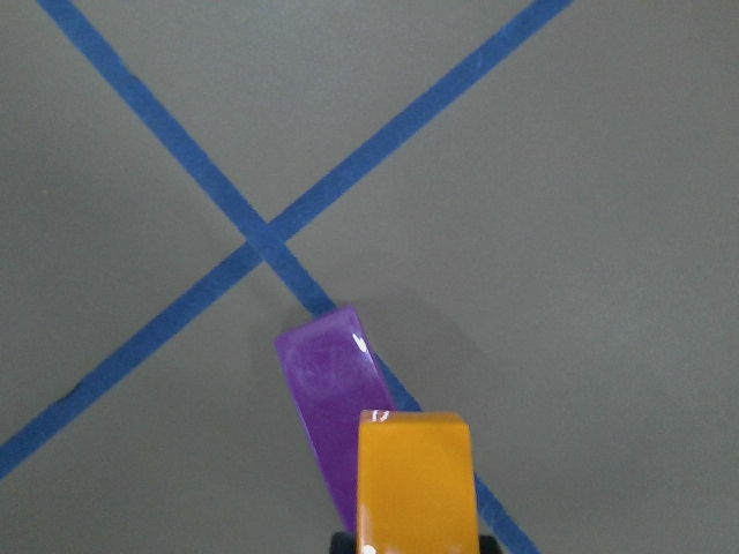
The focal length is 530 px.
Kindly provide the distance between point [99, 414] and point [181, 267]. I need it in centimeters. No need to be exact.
Around 7 cm.
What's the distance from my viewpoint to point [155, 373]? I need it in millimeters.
Around 207 mm.
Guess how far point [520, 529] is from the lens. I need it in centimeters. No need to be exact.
Around 21 cm.
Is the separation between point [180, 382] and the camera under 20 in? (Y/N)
Y.
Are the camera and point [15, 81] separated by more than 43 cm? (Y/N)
N.
